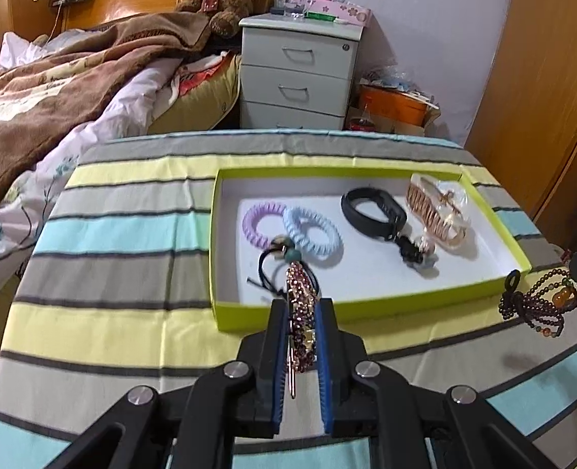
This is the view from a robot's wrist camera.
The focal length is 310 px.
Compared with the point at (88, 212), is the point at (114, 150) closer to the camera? no
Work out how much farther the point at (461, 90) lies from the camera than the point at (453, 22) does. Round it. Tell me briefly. 20 cm more distance.
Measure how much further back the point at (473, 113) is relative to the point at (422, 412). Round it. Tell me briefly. 120 cm behind.
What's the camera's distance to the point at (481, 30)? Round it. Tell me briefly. That's 99 cm.
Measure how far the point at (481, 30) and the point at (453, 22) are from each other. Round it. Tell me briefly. ~14 cm
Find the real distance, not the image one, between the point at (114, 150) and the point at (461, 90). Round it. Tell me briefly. ~148 cm
